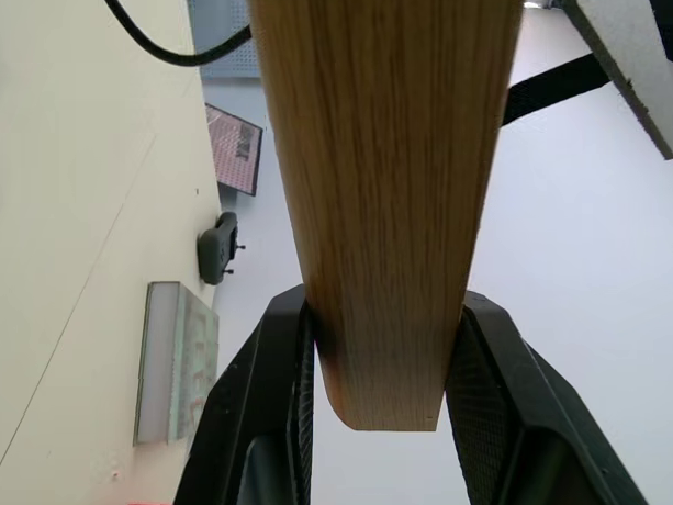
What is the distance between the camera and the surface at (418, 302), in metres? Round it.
0.07 m
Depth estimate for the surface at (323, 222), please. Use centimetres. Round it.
6 cm
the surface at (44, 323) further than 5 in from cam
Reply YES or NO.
YES
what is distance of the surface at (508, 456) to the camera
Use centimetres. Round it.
6 cm
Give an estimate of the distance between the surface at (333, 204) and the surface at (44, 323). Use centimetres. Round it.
28 cm
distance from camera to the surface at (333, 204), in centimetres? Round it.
6 cm
